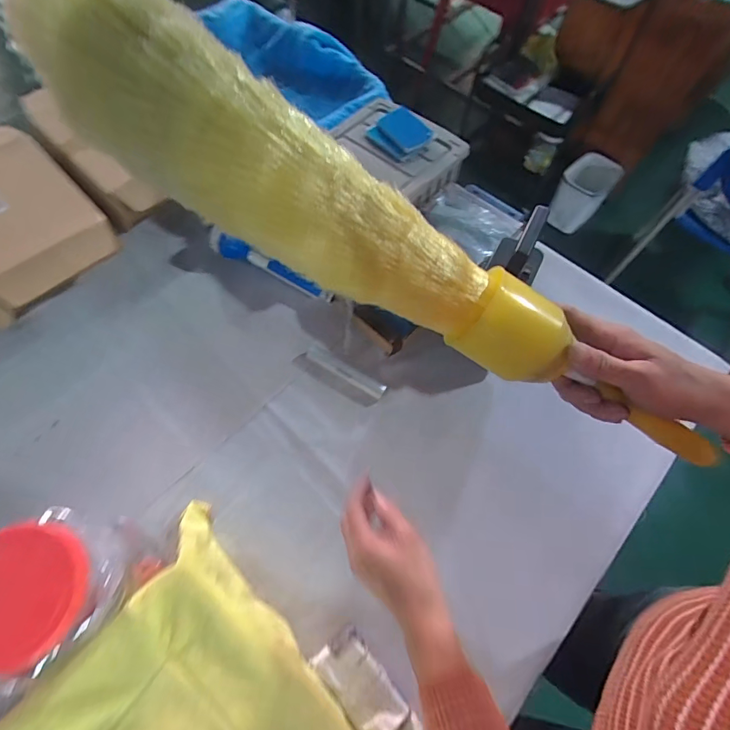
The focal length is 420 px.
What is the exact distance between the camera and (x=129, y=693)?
0.39 meters

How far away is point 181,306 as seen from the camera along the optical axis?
0.69 metres

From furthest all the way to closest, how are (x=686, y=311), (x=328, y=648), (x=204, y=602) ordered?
(x=686, y=311), (x=328, y=648), (x=204, y=602)

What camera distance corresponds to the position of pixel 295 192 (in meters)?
0.26

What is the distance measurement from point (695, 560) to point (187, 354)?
0.82 m

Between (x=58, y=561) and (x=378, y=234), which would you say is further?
(x=58, y=561)

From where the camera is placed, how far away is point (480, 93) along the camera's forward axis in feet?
5.84

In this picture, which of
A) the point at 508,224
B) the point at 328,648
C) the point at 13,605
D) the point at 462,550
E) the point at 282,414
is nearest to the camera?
the point at 13,605

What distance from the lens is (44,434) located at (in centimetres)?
58.6

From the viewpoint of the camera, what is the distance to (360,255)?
274mm

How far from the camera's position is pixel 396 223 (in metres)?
0.28

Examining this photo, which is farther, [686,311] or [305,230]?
[686,311]

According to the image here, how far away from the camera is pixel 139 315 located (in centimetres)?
67.3

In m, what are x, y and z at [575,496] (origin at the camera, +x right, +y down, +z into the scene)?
(0.286, 0.177, 0.595)

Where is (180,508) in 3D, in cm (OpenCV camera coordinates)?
(-24.8, 19.0, 56.2)

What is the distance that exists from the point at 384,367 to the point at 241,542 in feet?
1.05

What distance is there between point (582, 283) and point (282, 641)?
739mm

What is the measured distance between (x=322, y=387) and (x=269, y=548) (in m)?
0.23

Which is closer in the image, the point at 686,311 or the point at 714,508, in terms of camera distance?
the point at 714,508

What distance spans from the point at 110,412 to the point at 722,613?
672 mm

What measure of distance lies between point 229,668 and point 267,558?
0.462ft

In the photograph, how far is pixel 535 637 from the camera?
50.8 cm

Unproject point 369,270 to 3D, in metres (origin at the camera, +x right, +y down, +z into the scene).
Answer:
(0.003, -0.064, 0.278)
